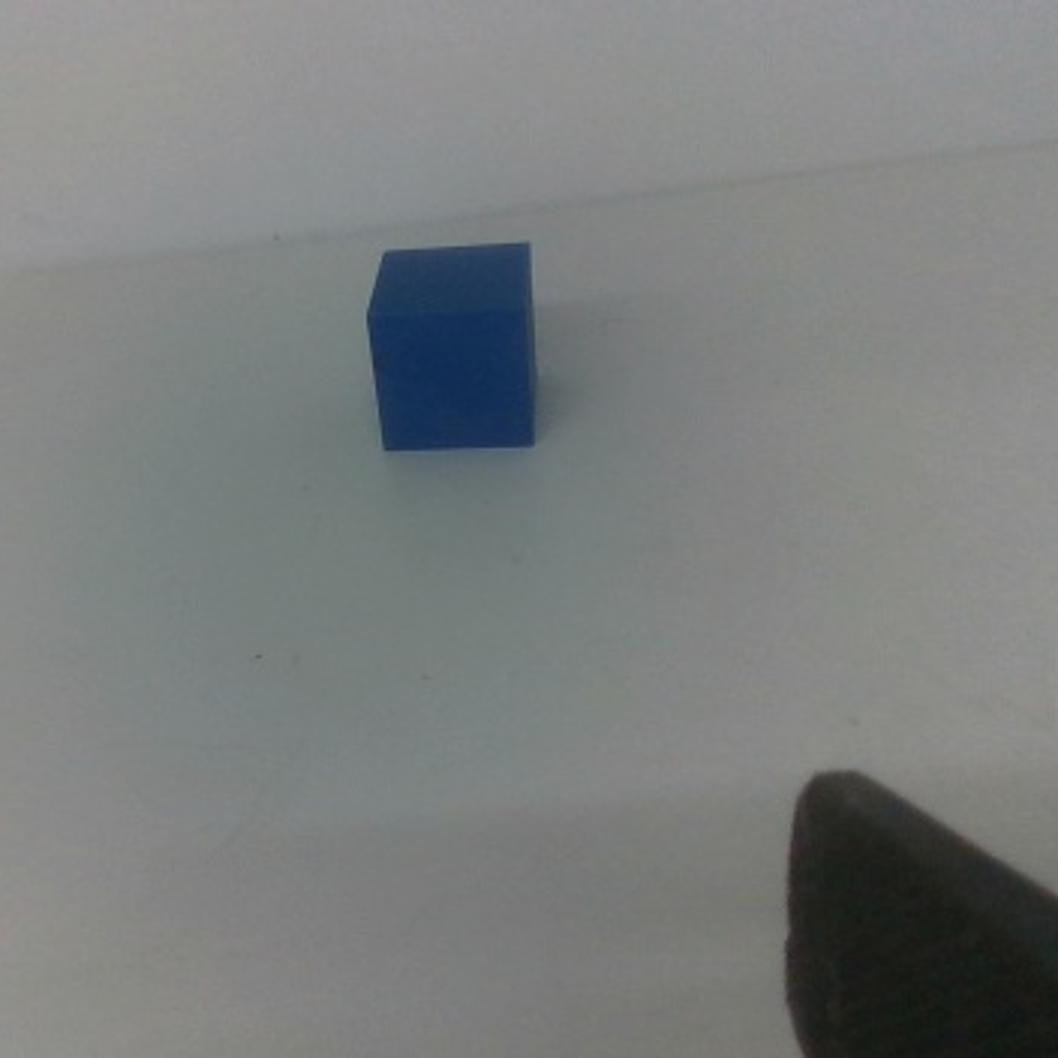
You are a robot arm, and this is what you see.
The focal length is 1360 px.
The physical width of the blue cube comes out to 4.9 centimetres.
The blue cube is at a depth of 40.9 centimetres.
